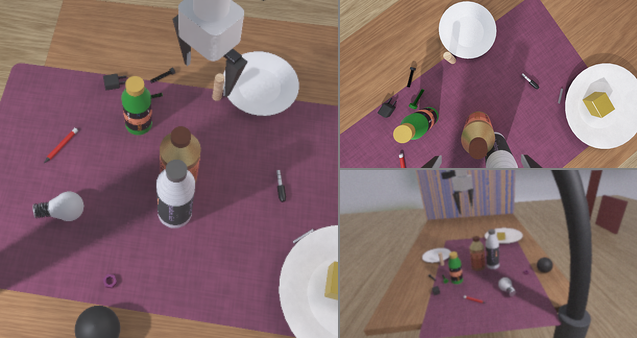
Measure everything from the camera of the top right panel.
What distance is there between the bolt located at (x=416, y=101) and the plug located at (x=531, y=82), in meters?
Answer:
~0.292m
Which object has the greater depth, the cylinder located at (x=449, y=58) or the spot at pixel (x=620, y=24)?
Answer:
The spot at pixel (x=620, y=24)
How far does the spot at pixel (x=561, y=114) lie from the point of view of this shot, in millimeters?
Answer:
~388mm
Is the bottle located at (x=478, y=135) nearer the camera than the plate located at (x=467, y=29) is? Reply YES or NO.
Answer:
YES
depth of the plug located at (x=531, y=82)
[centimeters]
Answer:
~36.9cm
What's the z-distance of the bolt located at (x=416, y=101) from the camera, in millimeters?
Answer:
~349mm
